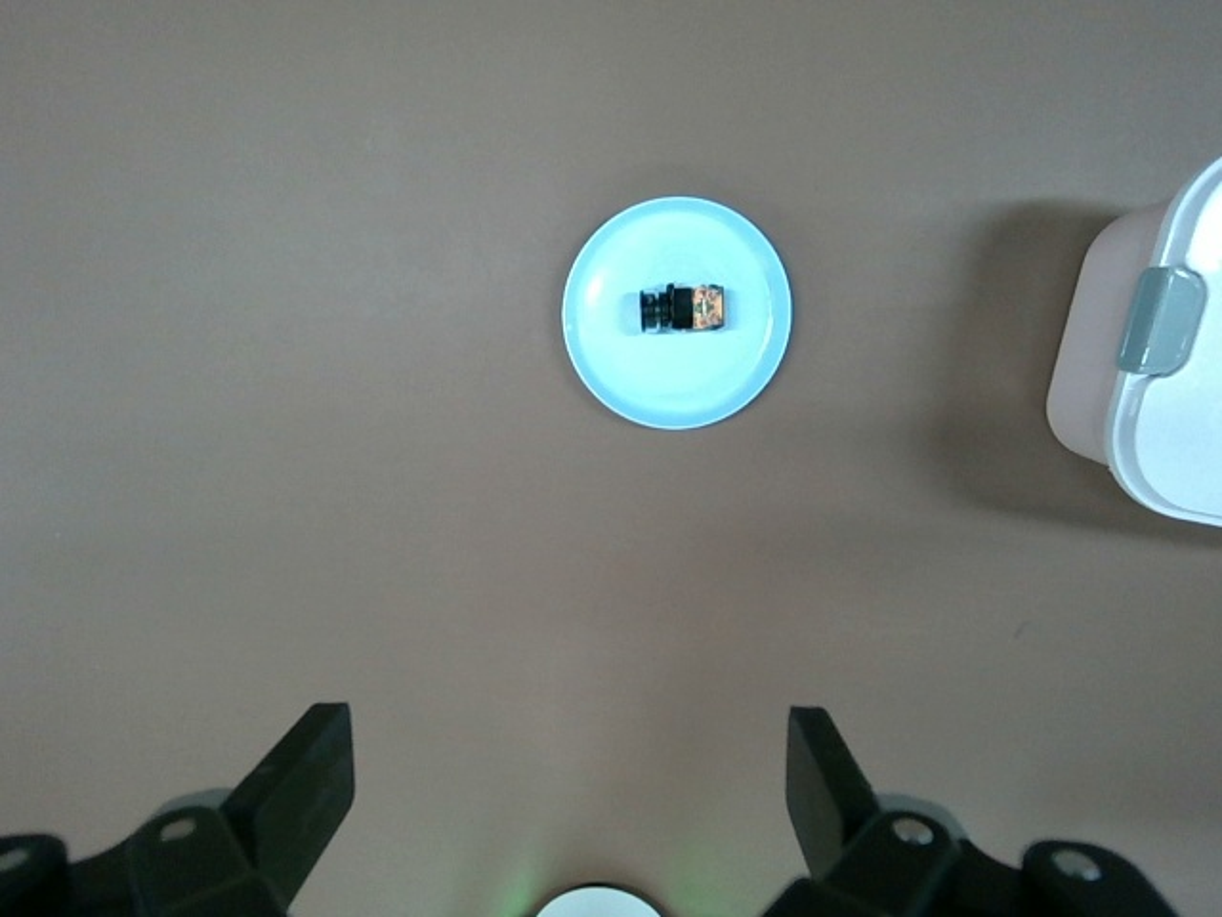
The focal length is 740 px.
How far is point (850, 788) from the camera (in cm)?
11.8
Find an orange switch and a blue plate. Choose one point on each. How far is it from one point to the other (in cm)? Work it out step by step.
Orange switch: at (688, 306), depth ≈ 58.6 cm
Blue plate: at (631, 365), depth ≈ 62.2 cm
Offset across the image ≈ 6.1 cm
Depth offset = 62.2 − 58.6 = 3.6 cm
Distance = √(offset across the image² + depth offset²) = √(6.1² + 3.6²) = 7.1 cm
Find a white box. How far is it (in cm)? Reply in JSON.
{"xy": [1184, 419], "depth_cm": 46.5}
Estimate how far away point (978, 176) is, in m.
0.589
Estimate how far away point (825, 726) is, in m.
0.139
